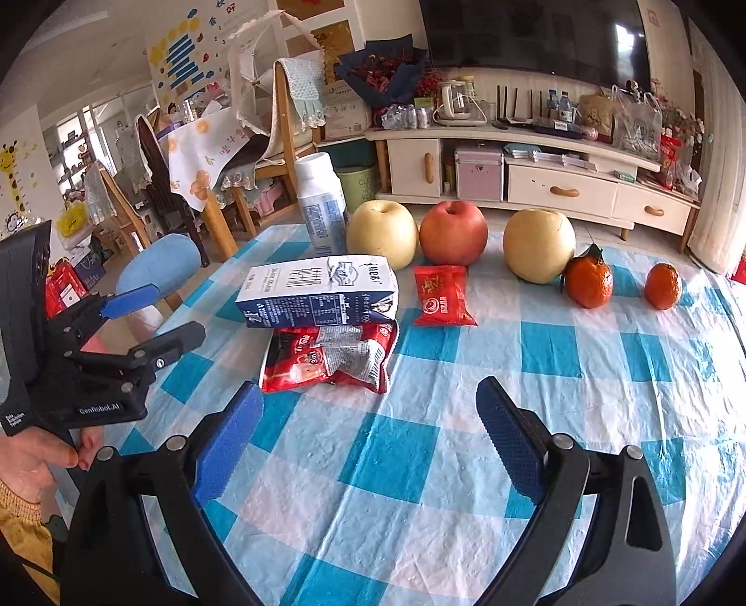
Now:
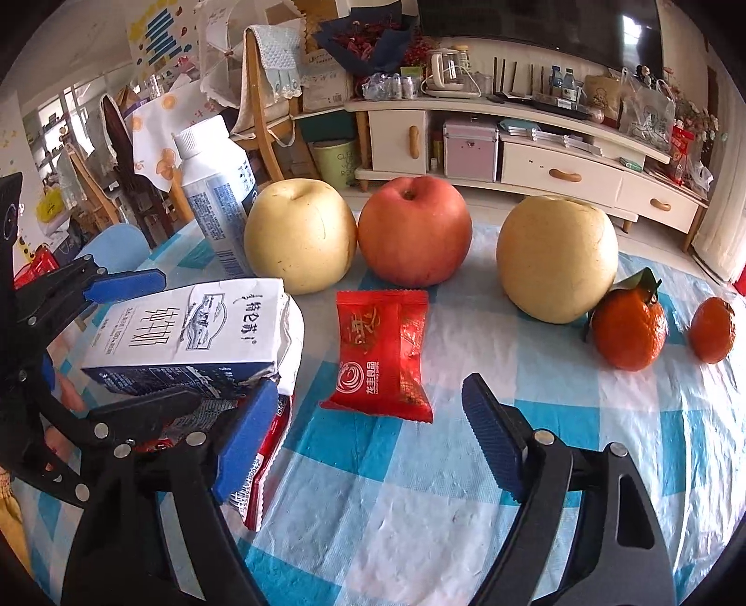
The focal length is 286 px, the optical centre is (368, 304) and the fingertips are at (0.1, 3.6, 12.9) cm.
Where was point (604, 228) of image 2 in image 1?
[561, 222]
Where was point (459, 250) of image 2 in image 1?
[481, 243]
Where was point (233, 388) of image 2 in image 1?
[362, 312]
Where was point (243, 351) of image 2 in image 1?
[375, 286]
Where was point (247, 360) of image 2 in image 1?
[380, 290]
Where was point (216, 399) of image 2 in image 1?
[341, 325]
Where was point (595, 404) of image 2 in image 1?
[571, 324]
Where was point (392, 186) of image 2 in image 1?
[441, 206]
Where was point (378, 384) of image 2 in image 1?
[447, 308]
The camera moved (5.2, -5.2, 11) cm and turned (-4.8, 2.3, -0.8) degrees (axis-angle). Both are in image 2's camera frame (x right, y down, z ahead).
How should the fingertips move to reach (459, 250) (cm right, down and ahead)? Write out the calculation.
In image 1: (481, 243)
Lens distortion: too large to triangulate
Depth by eye ≈ 16.9 cm
Right of the camera ≈ 5.6 cm
Down from the camera ≈ -3.4 cm
Offset = (right, down, depth) - fingertips = (5.6, -3.4, 16.9) - (0.1, 3.6, 12.9) = (5.5, -7.0, 4.0) cm
Between the fingers? no
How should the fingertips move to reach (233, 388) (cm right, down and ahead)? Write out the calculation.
In image 1: (362, 312)
Lens distortion: too large to triangulate
Depth by eye ≈ 12.0 cm
Right of the camera ≈ -6.4 cm
Down from the camera ≈ 4.0 cm
Offset = (right, down, depth) - fingertips = (-6.4, 4.0, 12.0) - (0.1, 3.6, 12.9) = (-6.5, 0.4, -0.9) cm
Between the fingers? no
